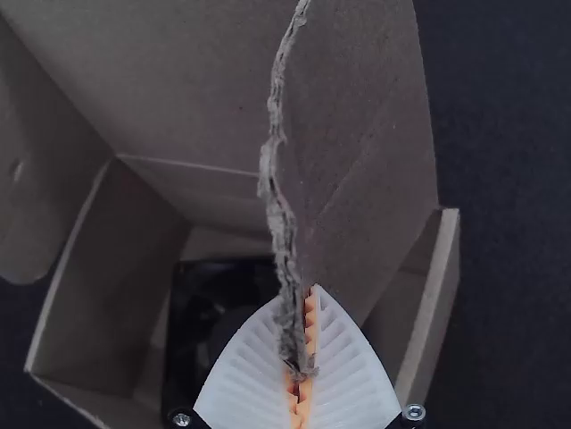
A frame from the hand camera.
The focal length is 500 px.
Camera-to-spot at (45, 151) range?
a. 0.290 meters b. 0.204 meters

b

what is distance of the spot at (38, 366) to the camera
a. 0.098 meters b. 0.206 meters

b

Let me know the depth of the spot at (102, 125).
a. 0.379 meters b. 0.219 meters

b

